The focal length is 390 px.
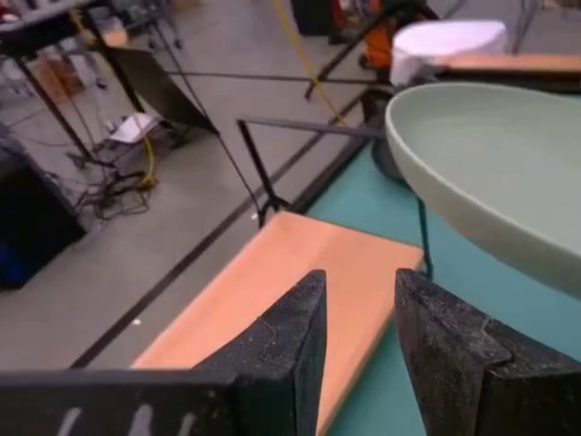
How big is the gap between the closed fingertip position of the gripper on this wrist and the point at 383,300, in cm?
26.9

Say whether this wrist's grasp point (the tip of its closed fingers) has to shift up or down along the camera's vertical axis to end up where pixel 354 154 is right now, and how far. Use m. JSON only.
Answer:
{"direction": "up", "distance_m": 0.123}

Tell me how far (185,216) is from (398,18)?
1724 millimetres

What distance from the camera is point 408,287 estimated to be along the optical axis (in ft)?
0.298

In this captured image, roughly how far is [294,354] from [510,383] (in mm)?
31

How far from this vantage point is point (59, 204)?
241.1 centimetres

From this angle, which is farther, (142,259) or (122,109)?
(122,109)

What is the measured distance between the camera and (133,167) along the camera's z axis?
9.882 feet

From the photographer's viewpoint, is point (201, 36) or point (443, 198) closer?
point (443, 198)

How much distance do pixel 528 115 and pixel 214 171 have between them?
2522 mm

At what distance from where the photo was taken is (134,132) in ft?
10.513

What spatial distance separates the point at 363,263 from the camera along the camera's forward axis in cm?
40.4

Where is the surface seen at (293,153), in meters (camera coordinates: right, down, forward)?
(0.024, -0.390, 2.384)

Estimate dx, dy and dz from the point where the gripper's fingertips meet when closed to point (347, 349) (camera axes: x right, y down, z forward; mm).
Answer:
(29, 94, 228)

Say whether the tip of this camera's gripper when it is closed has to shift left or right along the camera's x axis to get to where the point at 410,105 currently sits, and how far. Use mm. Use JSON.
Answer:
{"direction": "right", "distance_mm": 44}

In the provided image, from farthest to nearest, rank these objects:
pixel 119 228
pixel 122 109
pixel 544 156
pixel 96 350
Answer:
pixel 122 109 > pixel 119 228 > pixel 96 350 > pixel 544 156

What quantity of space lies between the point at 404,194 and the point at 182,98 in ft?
7.203

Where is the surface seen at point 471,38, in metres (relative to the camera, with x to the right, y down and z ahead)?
(0.634, -0.632, 1.315)

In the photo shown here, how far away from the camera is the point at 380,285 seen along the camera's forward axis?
1.232 ft

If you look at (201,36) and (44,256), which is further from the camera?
(201,36)

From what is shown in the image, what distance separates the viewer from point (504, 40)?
127.9cm

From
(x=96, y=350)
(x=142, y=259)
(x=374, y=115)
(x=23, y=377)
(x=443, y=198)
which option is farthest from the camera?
(x=142, y=259)

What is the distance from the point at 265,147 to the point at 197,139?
796 mm

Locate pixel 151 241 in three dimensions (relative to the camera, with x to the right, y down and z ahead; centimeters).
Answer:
(-75.5, 13.1, 224.2)

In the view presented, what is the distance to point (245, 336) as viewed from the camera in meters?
0.069

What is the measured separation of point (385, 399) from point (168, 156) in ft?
9.510

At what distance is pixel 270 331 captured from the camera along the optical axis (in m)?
0.070
